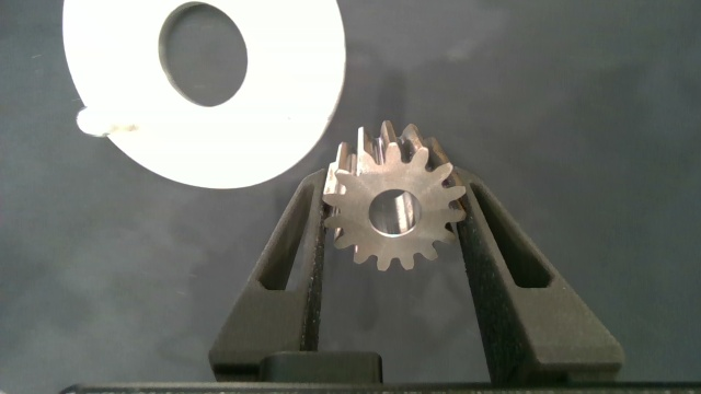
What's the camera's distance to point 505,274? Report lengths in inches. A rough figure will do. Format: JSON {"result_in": 3}
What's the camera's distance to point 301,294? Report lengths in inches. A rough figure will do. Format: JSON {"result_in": 3}
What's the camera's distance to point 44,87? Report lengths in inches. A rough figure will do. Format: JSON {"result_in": 8}
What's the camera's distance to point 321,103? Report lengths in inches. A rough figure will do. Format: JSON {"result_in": 7}
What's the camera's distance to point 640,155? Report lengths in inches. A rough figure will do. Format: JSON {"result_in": 8}
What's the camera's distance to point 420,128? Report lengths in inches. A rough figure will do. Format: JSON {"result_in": 8}
